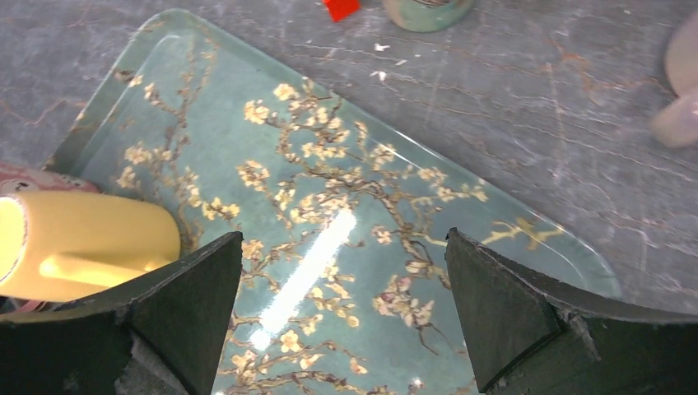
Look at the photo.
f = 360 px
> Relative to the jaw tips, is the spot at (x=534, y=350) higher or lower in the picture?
lower
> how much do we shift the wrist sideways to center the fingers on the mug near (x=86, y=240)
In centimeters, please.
16.2 centimeters left
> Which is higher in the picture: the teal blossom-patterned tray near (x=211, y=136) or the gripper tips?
the teal blossom-patterned tray near (x=211, y=136)
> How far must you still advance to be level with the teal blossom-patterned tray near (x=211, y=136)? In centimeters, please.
~15.2 centimeters
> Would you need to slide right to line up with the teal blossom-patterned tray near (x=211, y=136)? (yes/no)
no
